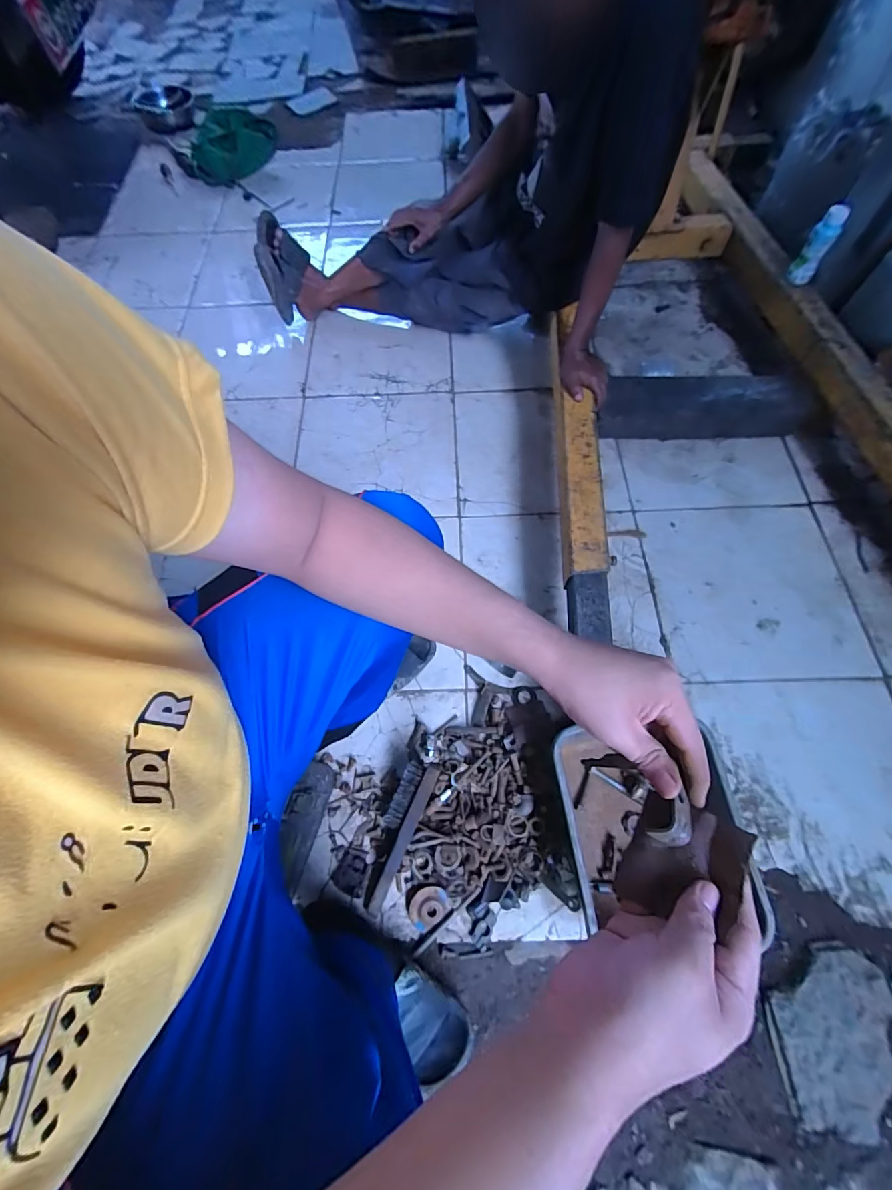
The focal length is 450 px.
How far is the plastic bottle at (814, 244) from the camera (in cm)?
98.7
